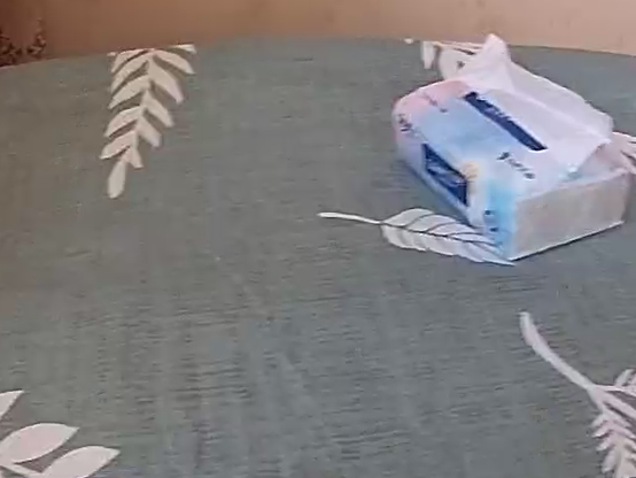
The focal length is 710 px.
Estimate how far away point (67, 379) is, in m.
0.303
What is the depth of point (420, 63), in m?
0.519
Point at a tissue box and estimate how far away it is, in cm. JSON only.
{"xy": [463, 143], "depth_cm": 39.1}
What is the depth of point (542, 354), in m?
0.330
